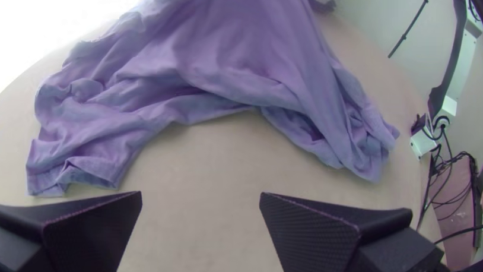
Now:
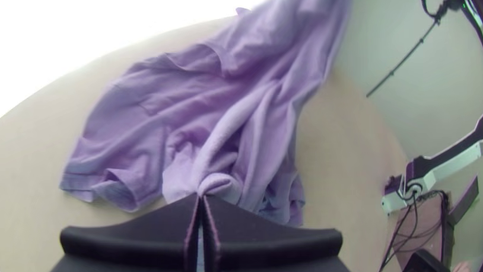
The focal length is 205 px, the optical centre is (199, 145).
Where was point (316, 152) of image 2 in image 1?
hidden
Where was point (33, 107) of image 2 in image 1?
[52, 58]
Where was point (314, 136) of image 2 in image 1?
hidden
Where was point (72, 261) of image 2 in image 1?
on the gripper
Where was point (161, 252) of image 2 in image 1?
on the gripper
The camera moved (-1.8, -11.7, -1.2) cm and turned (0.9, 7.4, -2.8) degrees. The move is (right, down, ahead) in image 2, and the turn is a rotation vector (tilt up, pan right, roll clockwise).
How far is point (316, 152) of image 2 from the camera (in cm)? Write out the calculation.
Match in image 1: hidden, so can't triangulate
Estimated depth ≈ 34.8 cm
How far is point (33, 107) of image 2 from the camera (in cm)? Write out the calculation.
Match in image 1: (52, 58)
Lens distortion: too large to triangulate
Estimated depth ≈ 28.3 cm
